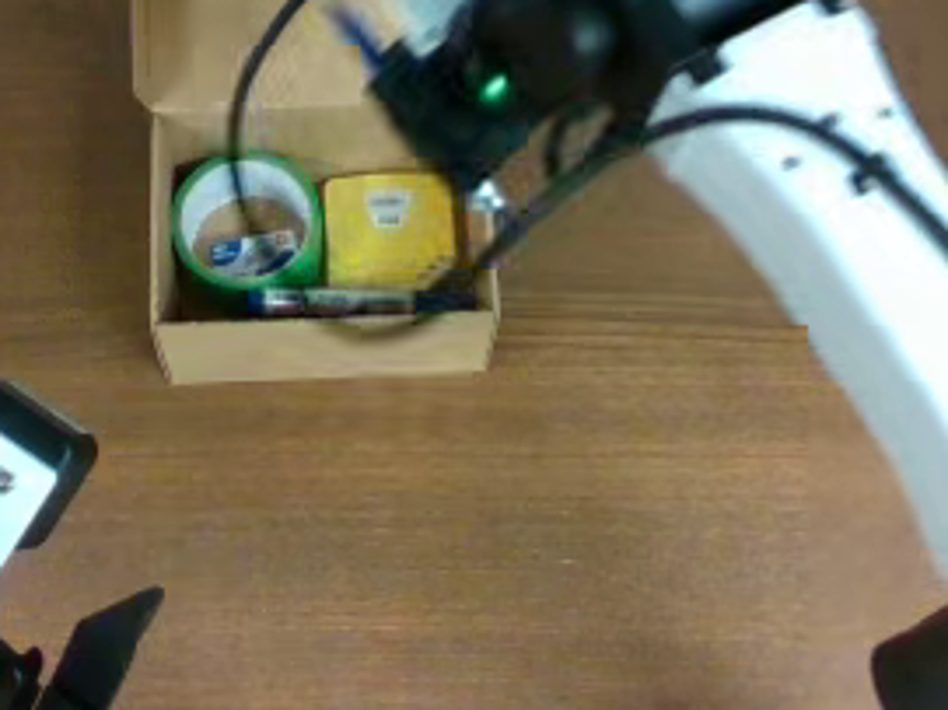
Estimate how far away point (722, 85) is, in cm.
48.6
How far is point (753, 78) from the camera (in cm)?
48.6
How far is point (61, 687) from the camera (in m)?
0.513
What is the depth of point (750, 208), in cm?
50.5
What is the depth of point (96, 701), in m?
0.510
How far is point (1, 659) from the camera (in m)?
0.485
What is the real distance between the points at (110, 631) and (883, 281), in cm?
26.5
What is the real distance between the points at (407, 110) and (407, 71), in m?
0.016
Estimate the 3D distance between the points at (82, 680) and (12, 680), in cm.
3.0
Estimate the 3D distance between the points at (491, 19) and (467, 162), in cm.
7.0
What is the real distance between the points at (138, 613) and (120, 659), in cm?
4.4
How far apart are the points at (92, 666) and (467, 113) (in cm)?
28.3
